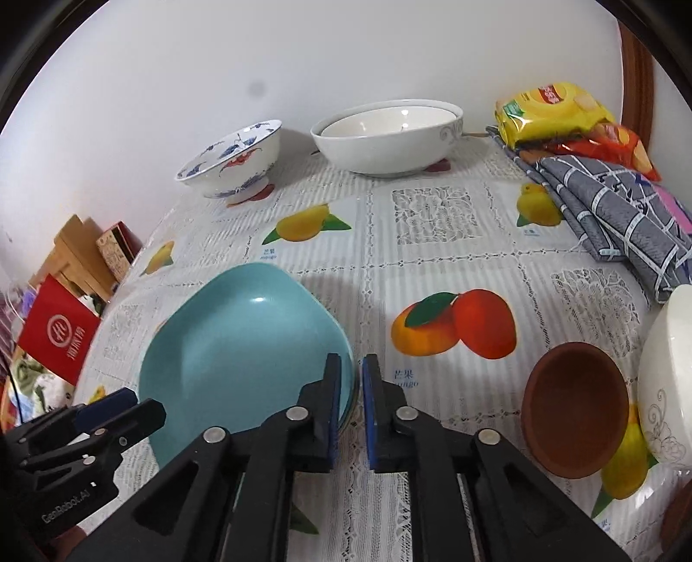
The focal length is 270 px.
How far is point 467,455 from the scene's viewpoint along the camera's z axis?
0.06 meters

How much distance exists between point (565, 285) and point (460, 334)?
99mm

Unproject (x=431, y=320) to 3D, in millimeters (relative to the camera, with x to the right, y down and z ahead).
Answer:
(52, 17, 168)

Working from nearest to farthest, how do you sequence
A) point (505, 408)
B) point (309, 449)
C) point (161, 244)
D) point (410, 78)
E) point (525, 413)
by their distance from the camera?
point (309, 449)
point (525, 413)
point (505, 408)
point (410, 78)
point (161, 244)

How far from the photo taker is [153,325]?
23.3 cm

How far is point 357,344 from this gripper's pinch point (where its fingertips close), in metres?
0.04

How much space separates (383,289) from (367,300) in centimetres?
1.4

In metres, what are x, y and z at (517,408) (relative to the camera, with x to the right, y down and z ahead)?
(0.094, 0.064, 0.120)

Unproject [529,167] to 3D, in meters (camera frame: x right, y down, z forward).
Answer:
(0.222, -0.159, 0.251)

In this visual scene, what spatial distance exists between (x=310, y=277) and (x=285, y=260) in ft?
0.13

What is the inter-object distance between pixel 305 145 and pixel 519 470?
0.49 meters

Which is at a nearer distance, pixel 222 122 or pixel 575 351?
pixel 575 351

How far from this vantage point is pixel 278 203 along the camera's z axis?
1.020ft

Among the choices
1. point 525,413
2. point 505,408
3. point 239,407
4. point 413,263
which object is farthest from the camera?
point 413,263

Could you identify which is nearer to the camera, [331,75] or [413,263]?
[413,263]

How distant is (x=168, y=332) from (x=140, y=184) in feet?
1.81

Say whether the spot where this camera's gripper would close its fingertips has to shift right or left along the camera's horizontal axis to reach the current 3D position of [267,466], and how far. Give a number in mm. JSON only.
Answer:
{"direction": "left", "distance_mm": 22}

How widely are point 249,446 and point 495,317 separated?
0.16 m

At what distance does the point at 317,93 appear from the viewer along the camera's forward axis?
335 mm

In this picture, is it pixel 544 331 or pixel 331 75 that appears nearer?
pixel 544 331

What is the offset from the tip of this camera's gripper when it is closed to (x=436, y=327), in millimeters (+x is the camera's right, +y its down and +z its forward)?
(53, -16, 35)

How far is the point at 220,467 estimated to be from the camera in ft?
0.17

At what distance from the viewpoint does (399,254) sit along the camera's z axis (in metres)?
0.21

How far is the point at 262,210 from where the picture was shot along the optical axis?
0.31 meters

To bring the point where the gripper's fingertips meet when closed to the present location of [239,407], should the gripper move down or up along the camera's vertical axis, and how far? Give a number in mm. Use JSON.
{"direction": "down", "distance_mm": 35}

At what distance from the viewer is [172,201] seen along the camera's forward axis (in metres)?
0.49

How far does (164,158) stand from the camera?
407 millimetres
